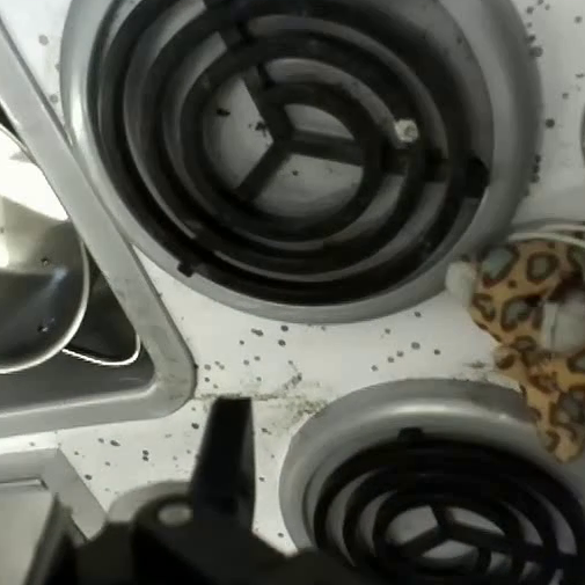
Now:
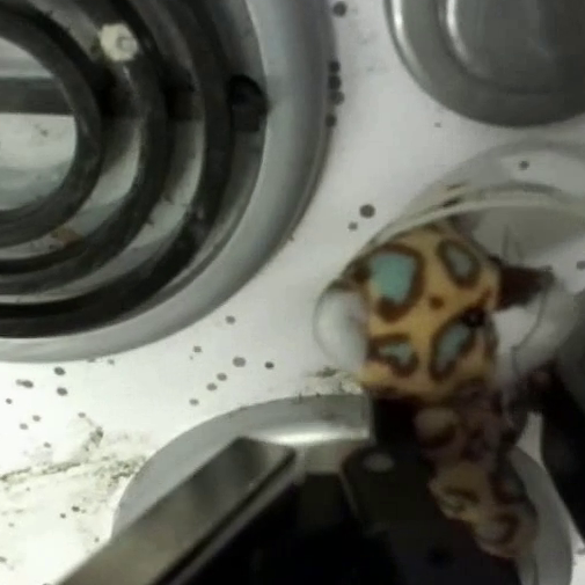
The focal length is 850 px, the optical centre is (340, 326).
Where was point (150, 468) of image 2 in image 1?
[328, 410]
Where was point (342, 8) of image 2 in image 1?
[551, 123]
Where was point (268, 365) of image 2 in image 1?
[435, 352]
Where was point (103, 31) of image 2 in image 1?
[398, 122]
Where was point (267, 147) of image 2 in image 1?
[481, 207]
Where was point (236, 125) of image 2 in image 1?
[466, 191]
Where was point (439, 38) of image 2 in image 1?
out of view
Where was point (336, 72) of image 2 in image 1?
[538, 162]
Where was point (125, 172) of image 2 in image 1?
[383, 207]
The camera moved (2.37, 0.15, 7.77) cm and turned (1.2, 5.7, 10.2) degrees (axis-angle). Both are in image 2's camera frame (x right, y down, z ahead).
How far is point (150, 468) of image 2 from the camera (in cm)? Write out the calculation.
In image 1: (328, 410)
Lens distortion: small
With the camera's turn undone = (328, 410) rotated by (-1.2, -5.7, -10.2) degrees = (260, 437)
Parallax in x = 260 - 150 = 110 px
Pixels from centre = 260 - 340 = -80 px
Depth = (focal length · move right - pixels from centre · move ahead) / parallax = (850 · 2.37 - (-80) · 7.77) / 110 = (2014.5 - (-621.6)) / 110 = 2636.1 / 110 = 24.0 cm
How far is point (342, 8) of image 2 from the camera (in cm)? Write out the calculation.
In image 1: (551, 123)
Lens distortion: small
With the camera's turn undone = (551, 123) rotated by (-1.2, -5.7, -10.2) degrees = (426, 119)
Parallax in y = 119 - 8 = 111 px
Pixels from centre = 119 - 326 = -207 px
Depth = (focal length · move down - pixels from centre · move ahead) / parallax = (850 · 0.15 - (-207) · 7.77) / 111 = (127.5 - (-1608.39)) / 111 = 1735.89 / 111 = 15.6 cm
